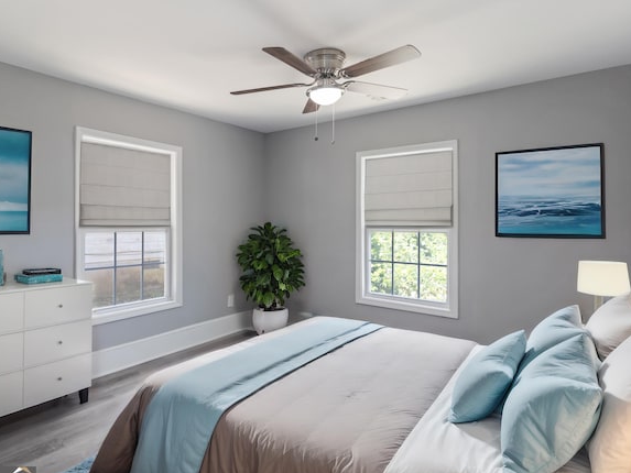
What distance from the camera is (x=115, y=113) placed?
11.8 feet

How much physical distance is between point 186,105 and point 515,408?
381cm

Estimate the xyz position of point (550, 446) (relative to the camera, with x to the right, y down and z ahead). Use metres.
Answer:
(0.71, 0.64, 1.22)

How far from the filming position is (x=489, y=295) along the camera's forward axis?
11.9 feet

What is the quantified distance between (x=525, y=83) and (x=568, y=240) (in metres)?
1.37

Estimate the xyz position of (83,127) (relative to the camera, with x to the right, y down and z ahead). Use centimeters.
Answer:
(-202, -95, 337)

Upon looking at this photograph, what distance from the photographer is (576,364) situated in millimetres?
1442

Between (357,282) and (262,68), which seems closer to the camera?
(262,68)

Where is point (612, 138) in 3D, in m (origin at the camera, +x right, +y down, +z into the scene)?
(2.29, -0.76, 3.05)

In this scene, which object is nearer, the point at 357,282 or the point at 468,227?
the point at 468,227

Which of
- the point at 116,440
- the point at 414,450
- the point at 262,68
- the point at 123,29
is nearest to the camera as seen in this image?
the point at 414,450

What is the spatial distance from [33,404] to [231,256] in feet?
8.10

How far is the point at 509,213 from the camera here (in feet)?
11.4

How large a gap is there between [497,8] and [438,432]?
2210 millimetres

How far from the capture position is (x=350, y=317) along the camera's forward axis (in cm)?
449

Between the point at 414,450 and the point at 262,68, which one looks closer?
the point at 414,450

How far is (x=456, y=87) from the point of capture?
3.46 meters

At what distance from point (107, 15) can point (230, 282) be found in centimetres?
317

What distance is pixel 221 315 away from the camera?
15.5ft

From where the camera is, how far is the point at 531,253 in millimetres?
3412

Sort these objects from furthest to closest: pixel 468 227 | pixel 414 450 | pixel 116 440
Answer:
pixel 468 227
pixel 116 440
pixel 414 450

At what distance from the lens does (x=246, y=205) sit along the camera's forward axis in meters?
4.99

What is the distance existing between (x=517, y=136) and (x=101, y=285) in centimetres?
399
